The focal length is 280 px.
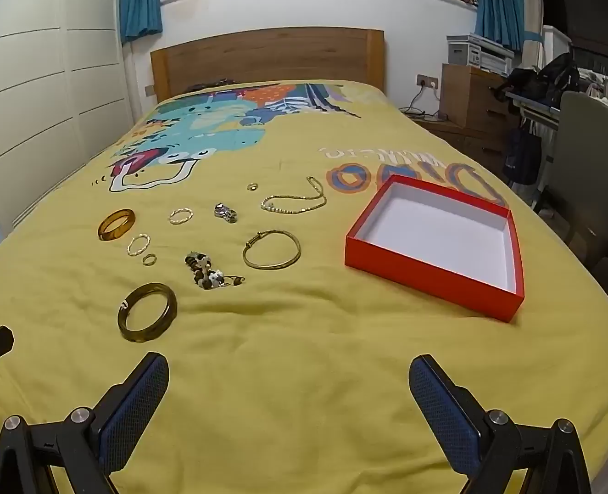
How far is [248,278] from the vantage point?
0.974ft

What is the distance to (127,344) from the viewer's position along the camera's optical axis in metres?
0.231

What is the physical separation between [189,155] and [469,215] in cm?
63.2

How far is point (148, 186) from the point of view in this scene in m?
0.526

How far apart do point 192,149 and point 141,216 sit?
1.105 feet

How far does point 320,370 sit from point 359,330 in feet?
0.195

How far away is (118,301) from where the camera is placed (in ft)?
0.908

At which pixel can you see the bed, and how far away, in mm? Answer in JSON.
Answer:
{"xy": [282, 419], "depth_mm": 173}

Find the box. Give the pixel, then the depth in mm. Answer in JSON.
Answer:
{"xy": [436, 243], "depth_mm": 345}

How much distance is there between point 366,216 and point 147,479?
0.352 meters

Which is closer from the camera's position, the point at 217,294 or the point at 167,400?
the point at 167,400

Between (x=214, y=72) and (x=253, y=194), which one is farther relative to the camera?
(x=214, y=72)

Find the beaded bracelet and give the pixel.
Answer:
(209, 272)

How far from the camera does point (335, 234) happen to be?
0.359 metres

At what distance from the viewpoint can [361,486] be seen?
126 mm

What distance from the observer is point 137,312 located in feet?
0.860

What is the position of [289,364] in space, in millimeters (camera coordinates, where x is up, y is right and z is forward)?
(-94, -11, 213)

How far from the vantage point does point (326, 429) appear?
0.165 meters

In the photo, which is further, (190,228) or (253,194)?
(253,194)

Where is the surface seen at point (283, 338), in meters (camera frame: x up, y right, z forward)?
(-0.079, -0.018, 0.237)
